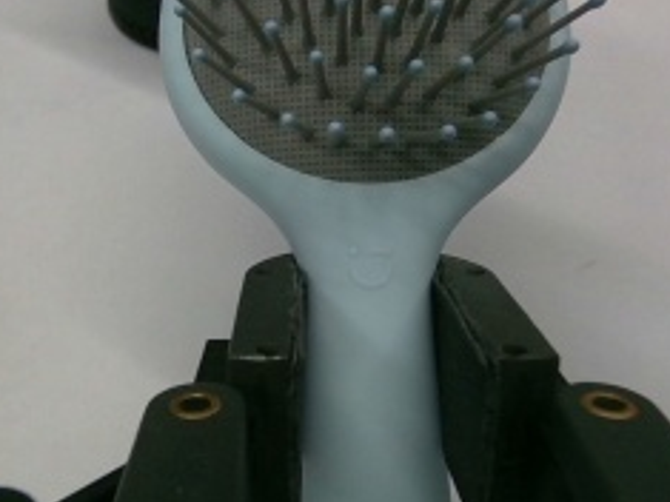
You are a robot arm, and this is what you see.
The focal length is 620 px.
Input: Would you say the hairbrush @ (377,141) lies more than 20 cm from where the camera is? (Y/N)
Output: N
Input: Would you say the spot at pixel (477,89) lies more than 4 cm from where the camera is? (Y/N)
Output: Y
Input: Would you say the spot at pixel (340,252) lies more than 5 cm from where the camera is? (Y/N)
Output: Y
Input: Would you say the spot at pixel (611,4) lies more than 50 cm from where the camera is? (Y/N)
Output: N
